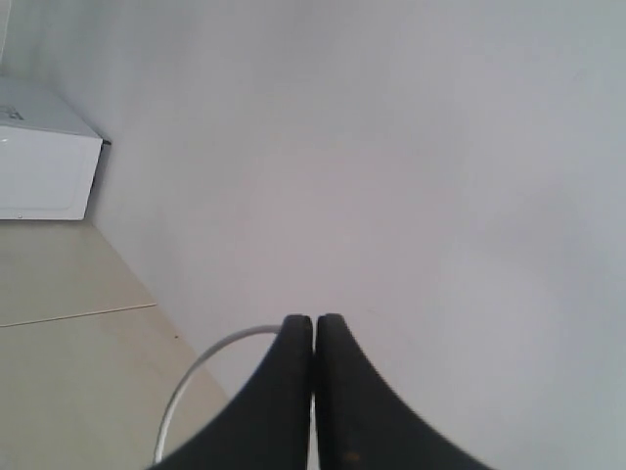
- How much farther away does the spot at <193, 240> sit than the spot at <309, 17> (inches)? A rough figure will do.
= 9
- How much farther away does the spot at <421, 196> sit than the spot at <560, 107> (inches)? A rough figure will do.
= 5
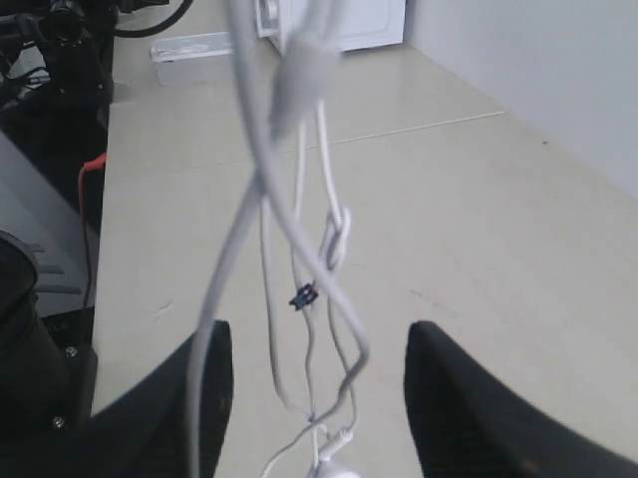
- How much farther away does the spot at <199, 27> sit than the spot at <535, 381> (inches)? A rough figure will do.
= 35
